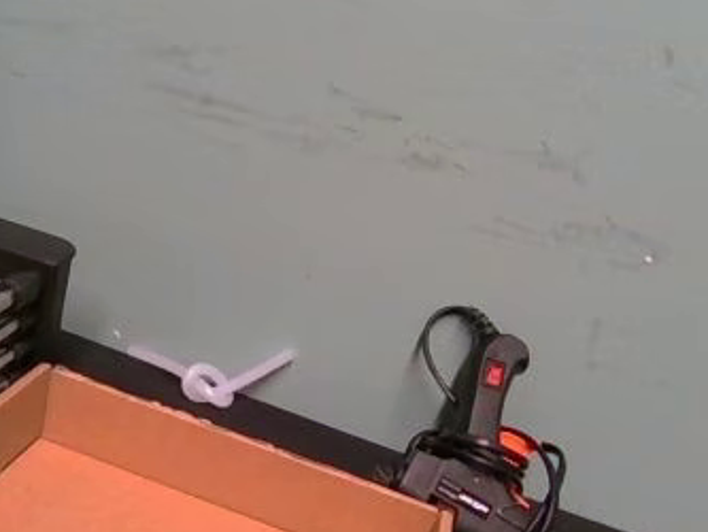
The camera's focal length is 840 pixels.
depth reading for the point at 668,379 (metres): 0.42
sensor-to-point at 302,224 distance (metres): 0.44
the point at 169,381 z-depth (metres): 0.47
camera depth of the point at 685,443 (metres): 0.43
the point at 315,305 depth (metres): 0.45
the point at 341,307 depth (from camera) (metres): 0.45
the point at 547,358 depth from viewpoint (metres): 0.44
